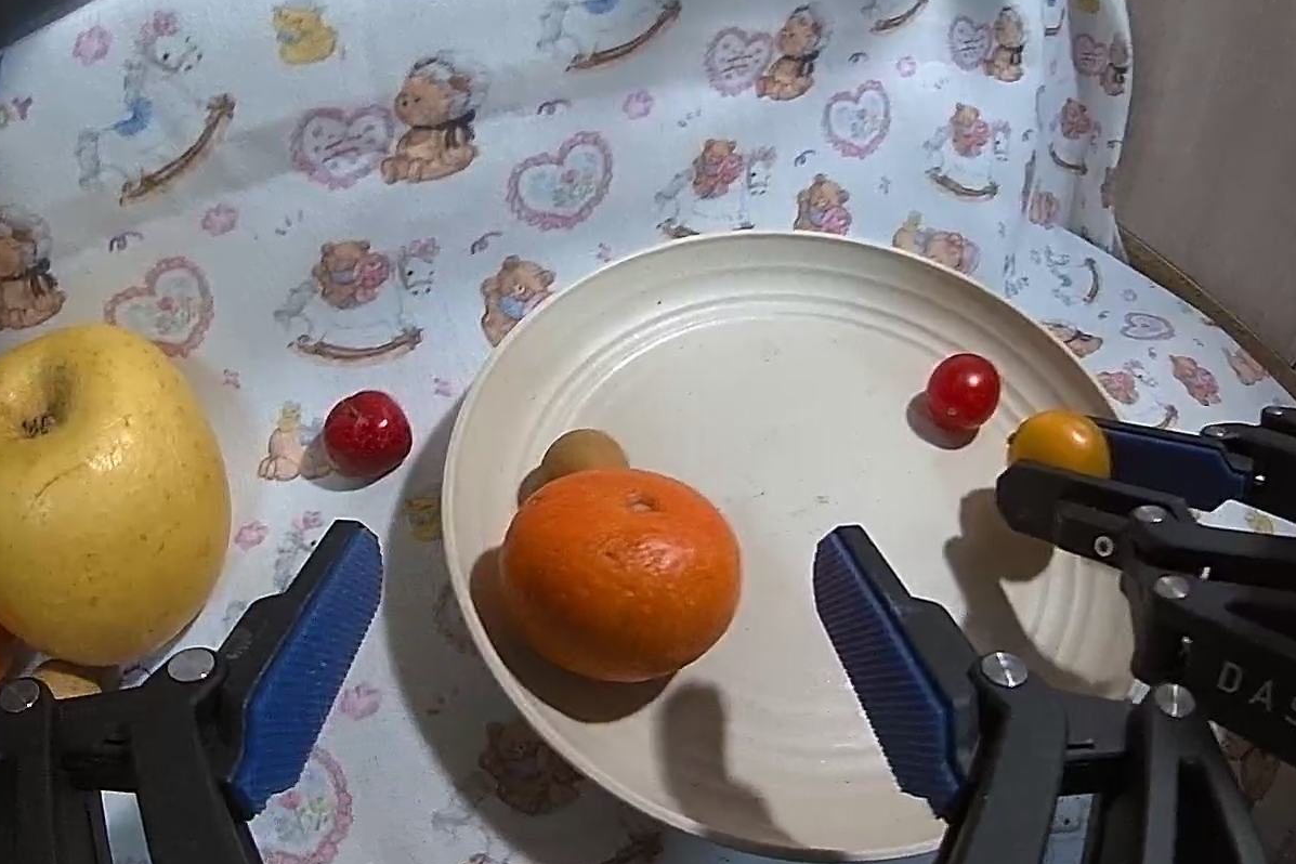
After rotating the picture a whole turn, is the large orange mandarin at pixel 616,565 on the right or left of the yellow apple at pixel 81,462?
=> Right
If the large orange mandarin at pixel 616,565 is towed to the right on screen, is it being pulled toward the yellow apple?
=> No
